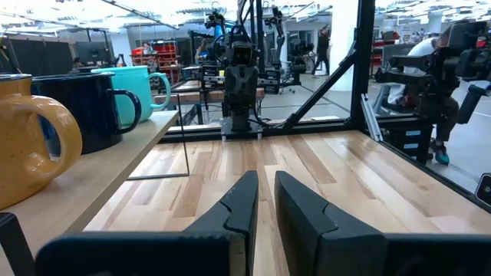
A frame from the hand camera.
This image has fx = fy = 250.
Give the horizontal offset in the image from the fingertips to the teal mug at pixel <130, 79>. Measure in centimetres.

left by 19.8

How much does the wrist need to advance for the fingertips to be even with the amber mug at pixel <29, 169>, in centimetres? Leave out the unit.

8.2

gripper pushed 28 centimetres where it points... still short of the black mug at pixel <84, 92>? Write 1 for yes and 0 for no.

0

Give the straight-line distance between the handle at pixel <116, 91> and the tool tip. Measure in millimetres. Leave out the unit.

281

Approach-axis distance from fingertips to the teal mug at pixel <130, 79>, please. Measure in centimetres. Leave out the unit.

30.8

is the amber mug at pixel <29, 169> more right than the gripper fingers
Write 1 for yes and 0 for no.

0

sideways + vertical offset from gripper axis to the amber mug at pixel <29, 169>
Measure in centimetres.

left by 18.7; down by 3.5

